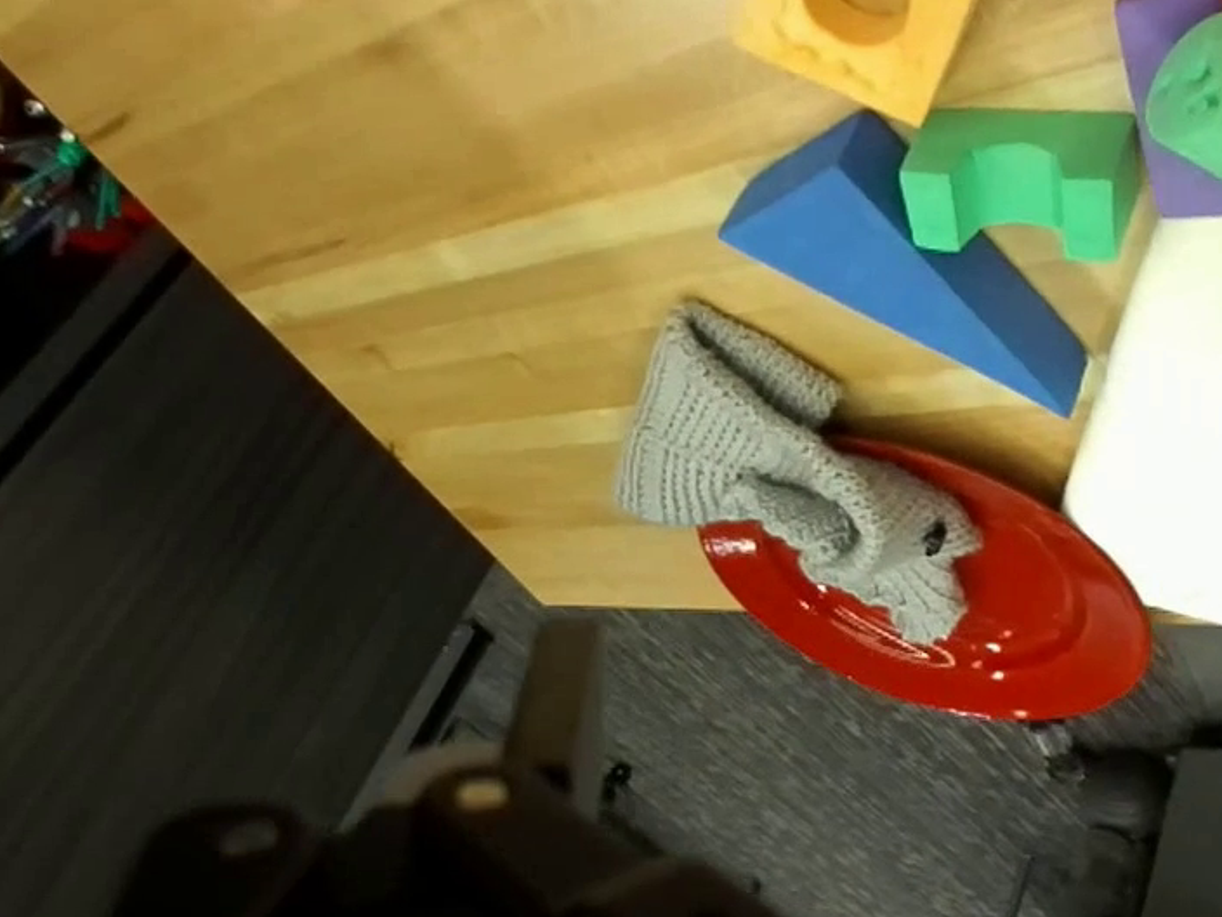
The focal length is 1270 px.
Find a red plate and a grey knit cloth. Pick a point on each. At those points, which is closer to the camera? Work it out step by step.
Red plate: at (1064, 620), depth ≈ 72.2 cm
Grey knit cloth: at (719, 426), depth ≈ 64.3 cm
Comparison: 64.3 < 72.2
Closer to the camera: grey knit cloth
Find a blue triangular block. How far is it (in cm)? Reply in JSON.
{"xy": [901, 280], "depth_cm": 51.0}
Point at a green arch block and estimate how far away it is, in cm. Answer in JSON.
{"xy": [1075, 167], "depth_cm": 44.2}
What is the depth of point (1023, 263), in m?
0.528
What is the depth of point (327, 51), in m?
0.597
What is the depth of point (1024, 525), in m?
0.658
